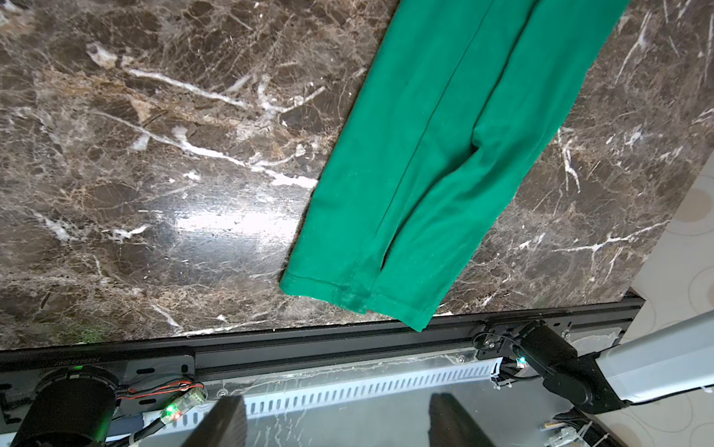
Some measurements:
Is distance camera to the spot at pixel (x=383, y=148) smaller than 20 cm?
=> no
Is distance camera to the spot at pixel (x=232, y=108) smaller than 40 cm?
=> yes
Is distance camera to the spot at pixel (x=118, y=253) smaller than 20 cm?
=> no
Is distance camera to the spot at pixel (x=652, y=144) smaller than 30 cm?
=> no
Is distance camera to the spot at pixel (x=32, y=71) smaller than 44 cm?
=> yes
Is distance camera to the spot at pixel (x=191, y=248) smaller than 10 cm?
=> no
